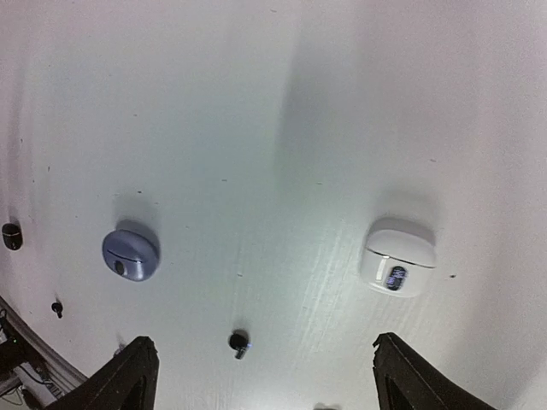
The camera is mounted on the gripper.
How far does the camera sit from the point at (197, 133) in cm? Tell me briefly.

I'd estimate 23.2 centimetres.

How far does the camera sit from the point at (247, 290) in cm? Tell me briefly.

I'd estimate 24.5 centimetres.

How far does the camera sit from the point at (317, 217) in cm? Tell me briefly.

I'd estimate 21.4 centimetres.

